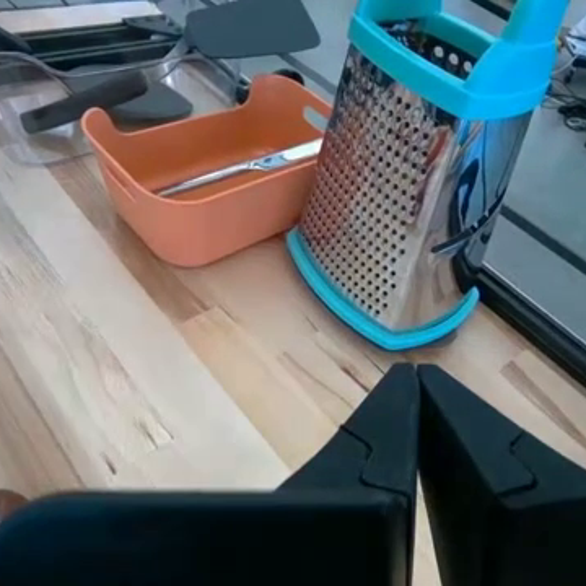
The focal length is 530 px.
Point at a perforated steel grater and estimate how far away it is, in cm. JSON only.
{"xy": [443, 83], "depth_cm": 27.8}
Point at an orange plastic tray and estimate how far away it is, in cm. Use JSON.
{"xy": [194, 227], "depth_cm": 38.2}
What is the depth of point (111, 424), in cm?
32.7
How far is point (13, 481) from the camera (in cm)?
29.3
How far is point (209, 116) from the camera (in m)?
0.492
